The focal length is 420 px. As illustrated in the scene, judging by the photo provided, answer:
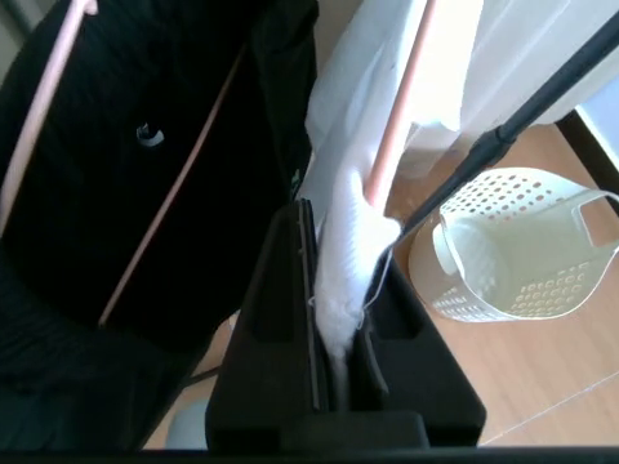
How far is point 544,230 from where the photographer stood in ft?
3.925

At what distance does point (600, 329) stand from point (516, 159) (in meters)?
0.602

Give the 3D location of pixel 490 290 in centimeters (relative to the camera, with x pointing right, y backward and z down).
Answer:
(54.3, -128.1, 17.7)

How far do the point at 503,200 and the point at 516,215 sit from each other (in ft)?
0.227

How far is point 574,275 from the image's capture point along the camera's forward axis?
1.082 metres

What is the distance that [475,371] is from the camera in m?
1.218

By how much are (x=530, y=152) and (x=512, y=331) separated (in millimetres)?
646

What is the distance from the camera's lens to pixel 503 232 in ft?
4.222

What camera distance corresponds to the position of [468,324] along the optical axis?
1.273m

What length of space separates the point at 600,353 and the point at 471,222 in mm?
544

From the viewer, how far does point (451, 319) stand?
1.243 metres

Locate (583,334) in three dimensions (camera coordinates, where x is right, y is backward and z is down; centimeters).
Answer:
(83.0, -130.1, 31.2)

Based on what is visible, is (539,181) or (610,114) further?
(610,114)

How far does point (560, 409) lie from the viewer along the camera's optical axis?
1.202 metres

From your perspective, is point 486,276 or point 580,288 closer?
point 580,288

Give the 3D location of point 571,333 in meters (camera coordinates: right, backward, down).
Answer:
(0.794, -1.299, 0.308)

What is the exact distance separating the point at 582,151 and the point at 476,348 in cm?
83.4

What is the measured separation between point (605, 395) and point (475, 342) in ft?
1.279

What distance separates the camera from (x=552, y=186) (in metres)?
1.108

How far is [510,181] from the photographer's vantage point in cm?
114.0
